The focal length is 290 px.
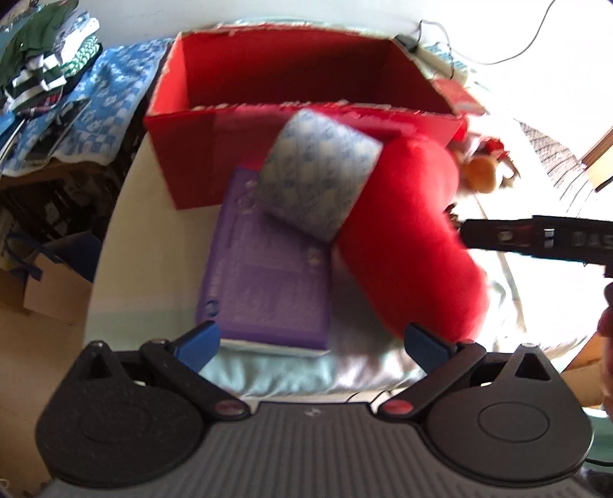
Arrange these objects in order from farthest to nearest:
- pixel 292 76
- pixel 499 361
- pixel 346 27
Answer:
pixel 346 27 → pixel 292 76 → pixel 499 361

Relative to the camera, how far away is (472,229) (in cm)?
14.2

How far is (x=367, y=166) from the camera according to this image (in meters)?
0.156

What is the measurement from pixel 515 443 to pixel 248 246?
0.189 metres

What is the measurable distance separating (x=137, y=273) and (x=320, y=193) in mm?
202

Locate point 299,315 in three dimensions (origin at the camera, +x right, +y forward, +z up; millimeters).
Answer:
(-11, 187, -40)

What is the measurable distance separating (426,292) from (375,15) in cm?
70.2

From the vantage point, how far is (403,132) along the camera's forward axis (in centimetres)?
23.0

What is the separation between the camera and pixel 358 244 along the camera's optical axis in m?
0.171

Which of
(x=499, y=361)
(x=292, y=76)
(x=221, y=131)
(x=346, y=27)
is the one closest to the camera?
(x=499, y=361)

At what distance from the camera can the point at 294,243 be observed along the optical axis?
20.7 centimetres

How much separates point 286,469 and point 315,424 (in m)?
0.015

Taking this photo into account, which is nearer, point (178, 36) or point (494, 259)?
point (178, 36)

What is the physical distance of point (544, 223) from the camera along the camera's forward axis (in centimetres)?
9.1

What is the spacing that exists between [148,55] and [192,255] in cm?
49.2

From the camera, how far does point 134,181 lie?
0.283m

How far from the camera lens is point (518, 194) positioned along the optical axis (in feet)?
1.258

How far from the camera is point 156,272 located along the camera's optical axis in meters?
0.244

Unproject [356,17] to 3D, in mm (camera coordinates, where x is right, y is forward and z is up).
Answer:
(99, 506, 577)

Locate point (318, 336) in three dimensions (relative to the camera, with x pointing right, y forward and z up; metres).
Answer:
(0.002, 0.186, -0.054)

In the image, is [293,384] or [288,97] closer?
[293,384]

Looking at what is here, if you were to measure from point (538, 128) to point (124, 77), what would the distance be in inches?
52.96

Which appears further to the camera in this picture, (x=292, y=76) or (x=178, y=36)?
(x=292, y=76)
